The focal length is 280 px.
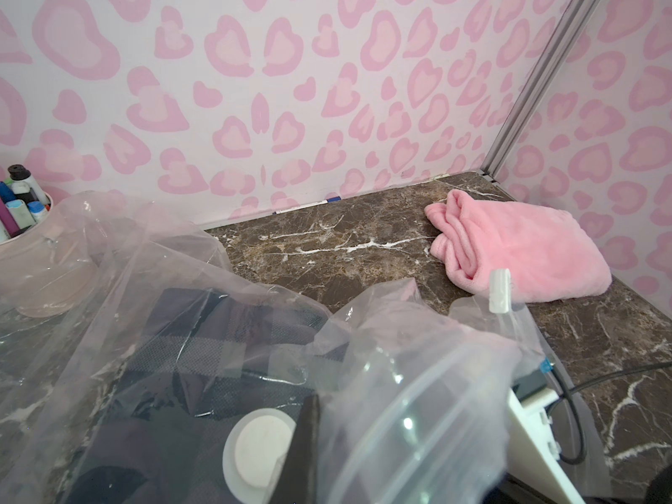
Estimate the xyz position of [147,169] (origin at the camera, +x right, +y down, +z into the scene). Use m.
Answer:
(-0.277, -0.113, 0.399)

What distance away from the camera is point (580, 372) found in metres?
0.396

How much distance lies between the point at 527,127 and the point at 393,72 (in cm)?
41.0

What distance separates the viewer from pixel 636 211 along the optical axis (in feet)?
1.849

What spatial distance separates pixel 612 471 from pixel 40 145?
0.744 metres

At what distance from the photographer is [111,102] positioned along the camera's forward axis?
1.093 feet

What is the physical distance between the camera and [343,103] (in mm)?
479

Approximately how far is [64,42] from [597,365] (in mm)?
749

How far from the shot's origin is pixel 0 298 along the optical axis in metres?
0.338

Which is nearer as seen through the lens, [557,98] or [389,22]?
[389,22]

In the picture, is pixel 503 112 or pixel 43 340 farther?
pixel 503 112

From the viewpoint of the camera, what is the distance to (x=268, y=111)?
430 mm

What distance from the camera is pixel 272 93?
1.361 feet

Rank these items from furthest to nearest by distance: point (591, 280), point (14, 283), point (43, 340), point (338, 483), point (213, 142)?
point (591, 280) > point (213, 142) > point (43, 340) > point (14, 283) > point (338, 483)

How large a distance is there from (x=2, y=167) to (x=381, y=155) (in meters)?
0.575

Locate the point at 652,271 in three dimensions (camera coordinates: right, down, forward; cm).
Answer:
(59.3, 3.4, 56.4)

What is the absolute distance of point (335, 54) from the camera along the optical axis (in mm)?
423
